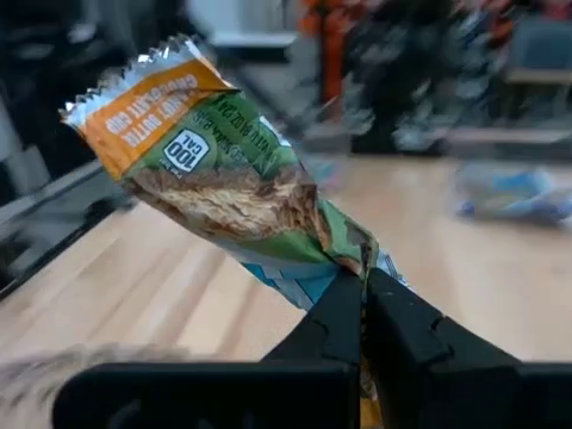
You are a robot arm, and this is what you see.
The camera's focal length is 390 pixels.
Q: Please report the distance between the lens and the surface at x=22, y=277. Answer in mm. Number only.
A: 409
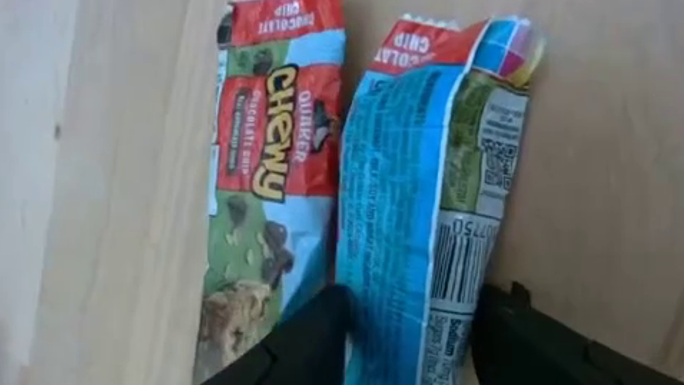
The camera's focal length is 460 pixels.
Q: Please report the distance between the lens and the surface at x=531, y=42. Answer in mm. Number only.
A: 91
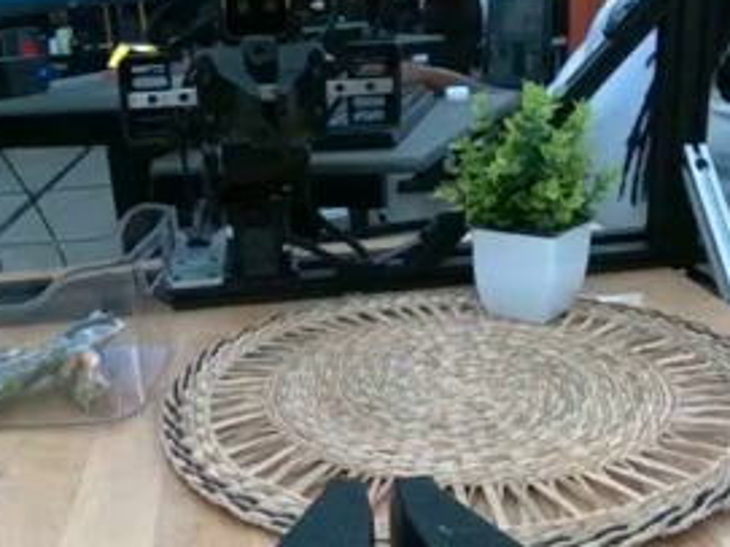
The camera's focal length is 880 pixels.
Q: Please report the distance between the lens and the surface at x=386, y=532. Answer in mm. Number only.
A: 394
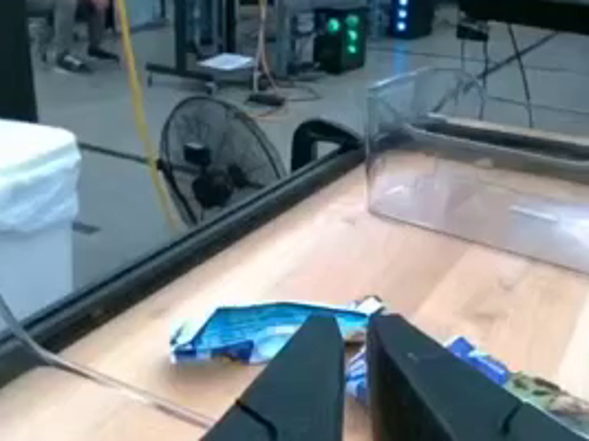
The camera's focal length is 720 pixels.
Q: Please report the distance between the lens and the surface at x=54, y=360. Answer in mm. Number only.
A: 406
